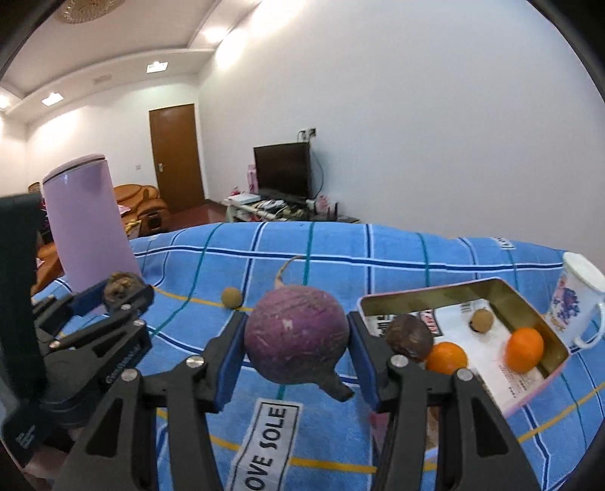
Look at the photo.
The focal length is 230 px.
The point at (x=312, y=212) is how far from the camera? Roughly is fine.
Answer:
62 inches
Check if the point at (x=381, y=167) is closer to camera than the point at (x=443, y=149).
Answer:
no
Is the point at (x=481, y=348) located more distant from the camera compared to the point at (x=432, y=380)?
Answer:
yes
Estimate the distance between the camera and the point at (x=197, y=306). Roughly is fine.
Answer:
11 inches
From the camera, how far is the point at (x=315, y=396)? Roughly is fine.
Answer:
6 inches
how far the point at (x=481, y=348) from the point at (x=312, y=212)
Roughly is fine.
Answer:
58 inches
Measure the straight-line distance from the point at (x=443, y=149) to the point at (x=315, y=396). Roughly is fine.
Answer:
49 inches
